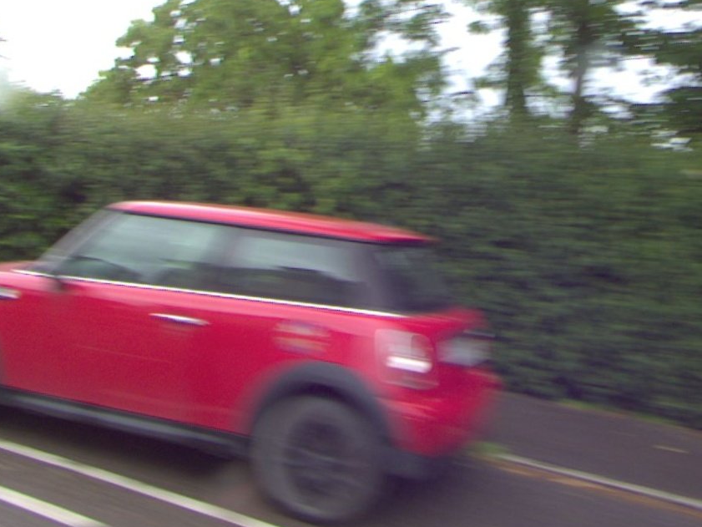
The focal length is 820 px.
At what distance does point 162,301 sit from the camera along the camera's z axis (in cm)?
441

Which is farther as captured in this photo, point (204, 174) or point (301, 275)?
point (204, 174)

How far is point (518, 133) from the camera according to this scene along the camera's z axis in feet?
25.8

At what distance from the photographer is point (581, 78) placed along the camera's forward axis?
10.9m

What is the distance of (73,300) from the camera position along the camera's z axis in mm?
4612

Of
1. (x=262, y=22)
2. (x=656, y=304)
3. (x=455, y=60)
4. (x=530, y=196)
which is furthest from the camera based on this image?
(x=262, y=22)

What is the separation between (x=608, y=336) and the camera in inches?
277

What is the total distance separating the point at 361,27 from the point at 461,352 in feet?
22.5

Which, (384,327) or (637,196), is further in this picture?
(637,196)

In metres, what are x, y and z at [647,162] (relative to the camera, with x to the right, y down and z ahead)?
(2.61, -0.85, 7.07)

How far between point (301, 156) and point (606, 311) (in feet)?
10.8

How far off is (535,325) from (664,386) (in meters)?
1.19

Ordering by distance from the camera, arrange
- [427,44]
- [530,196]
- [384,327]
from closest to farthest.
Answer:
[384,327] → [530,196] → [427,44]

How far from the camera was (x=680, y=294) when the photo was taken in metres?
6.61

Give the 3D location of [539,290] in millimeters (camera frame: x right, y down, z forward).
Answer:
(1670, 225, 7201)

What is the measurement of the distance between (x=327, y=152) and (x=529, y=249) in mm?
2199

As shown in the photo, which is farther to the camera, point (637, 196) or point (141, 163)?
point (141, 163)

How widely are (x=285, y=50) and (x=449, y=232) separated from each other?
1512 centimetres

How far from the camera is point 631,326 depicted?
6897 mm

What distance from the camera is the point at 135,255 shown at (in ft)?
15.1

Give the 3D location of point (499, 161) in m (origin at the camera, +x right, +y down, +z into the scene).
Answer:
(1.39, -0.92, 7.58)

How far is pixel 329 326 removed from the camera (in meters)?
4.03

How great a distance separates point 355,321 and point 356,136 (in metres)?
4.74
